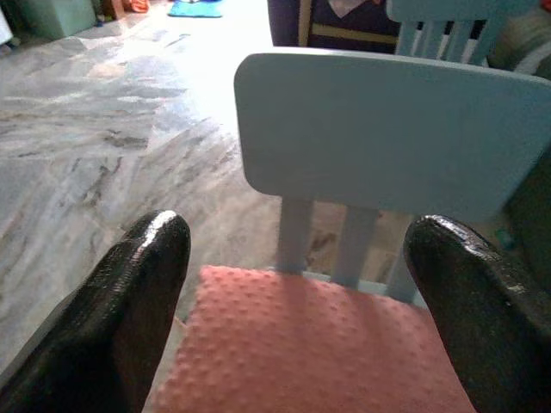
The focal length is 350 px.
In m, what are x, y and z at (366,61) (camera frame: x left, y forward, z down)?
(-0.095, 0.377, -0.154)

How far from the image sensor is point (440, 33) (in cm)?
106.8

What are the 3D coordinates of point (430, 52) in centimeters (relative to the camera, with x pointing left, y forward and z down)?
(-48.4, 111.1, -48.3)

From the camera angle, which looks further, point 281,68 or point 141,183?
point 141,183

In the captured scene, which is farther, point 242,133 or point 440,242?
point 242,133

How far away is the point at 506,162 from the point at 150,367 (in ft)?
1.506

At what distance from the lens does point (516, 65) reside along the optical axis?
1.059 metres

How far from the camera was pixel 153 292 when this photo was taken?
7.5 cm

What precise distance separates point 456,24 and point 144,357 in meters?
1.288

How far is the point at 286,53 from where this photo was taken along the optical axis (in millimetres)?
383

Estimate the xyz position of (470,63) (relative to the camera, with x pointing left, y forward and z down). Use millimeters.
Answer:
(-671, 1214, -491)

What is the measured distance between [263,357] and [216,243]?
612 mm

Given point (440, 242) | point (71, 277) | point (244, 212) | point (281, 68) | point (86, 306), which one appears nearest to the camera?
point (86, 306)

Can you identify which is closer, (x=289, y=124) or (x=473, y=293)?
(x=473, y=293)

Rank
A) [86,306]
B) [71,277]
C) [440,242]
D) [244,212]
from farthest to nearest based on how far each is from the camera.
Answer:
[244,212] > [71,277] > [440,242] > [86,306]

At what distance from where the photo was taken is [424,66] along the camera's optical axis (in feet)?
1.222

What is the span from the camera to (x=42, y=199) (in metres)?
1.105

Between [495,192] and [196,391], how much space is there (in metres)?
0.440

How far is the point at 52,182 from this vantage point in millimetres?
1158

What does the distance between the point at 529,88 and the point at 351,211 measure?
244 millimetres

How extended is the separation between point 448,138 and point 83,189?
1.114 m

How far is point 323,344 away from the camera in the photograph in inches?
16.86

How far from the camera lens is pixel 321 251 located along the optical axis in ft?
3.260
